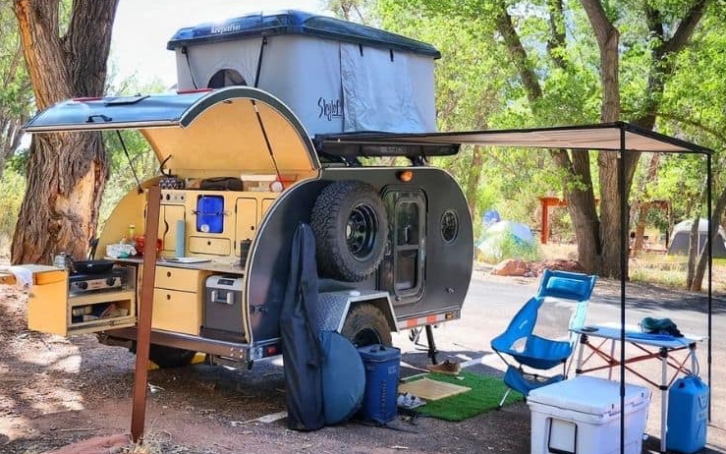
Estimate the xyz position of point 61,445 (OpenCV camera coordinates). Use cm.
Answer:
(-196, 142, 580)

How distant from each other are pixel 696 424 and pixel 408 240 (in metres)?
3.10

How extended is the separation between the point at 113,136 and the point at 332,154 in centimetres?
2089

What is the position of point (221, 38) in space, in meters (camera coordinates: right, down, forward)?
(-1.32, -1.76, 8.34)

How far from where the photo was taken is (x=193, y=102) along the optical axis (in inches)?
241

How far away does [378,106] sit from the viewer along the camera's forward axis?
8744 millimetres

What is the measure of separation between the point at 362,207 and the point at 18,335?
4.34 m

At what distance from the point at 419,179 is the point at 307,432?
2.92 m

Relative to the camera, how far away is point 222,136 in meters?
7.91

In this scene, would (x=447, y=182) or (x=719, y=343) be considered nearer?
(x=447, y=182)

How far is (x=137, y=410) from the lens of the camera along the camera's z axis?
517 cm

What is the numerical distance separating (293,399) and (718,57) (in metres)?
12.3

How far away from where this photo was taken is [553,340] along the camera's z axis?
26.0 ft

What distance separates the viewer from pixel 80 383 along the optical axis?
7.77 meters

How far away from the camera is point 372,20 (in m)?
24.5

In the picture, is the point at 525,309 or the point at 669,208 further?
the point at 669,208

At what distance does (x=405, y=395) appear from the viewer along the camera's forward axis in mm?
7490

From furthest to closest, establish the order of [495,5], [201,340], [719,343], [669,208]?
1. [669,208]
2. [495,5]
3. [719,343]
4. [201,340]

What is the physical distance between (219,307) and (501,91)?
13.7 m

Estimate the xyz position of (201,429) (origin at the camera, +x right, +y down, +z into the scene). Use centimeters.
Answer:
(-116, 147, 644)

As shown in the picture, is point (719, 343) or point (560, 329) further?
point (719, 343)

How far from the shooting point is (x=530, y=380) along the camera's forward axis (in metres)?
8.23

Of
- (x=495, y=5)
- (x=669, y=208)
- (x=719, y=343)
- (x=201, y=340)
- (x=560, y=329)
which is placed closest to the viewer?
(x=201, y=340)
